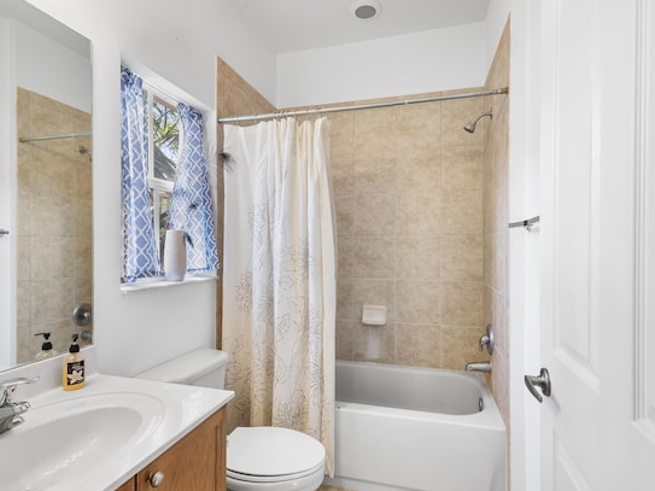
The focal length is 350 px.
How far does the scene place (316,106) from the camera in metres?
2.57

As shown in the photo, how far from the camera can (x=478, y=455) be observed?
164 centimetres

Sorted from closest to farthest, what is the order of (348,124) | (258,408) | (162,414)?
(162,414) → (258,408) → (348,124)

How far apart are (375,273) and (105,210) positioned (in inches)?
65.8

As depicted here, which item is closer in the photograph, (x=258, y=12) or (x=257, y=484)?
(x=257, y=484)

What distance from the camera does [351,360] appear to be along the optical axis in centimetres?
253

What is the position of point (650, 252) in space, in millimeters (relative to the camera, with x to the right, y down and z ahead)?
(448, 10, 486)

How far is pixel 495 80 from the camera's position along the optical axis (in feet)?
6.12

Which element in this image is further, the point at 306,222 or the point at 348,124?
the point at 348,124

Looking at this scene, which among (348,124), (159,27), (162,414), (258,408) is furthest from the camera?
(348,124)

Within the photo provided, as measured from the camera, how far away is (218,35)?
76.7 inches

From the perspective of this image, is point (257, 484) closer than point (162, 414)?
No

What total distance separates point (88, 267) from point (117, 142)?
477mm

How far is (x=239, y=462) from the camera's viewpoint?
138cm

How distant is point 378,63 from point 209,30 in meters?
1.15

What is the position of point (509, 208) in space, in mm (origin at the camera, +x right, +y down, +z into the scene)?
(775, -160, 1496)

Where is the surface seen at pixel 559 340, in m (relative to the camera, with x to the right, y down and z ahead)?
(0.55, 0.22, 0.83)

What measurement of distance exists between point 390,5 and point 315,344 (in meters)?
1.98

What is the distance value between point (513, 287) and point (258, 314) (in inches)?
47.6

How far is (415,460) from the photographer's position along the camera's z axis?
172cm

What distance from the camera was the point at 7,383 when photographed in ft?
2.92

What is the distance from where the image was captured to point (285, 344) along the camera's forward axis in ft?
5.88

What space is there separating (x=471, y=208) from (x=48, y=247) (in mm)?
2158
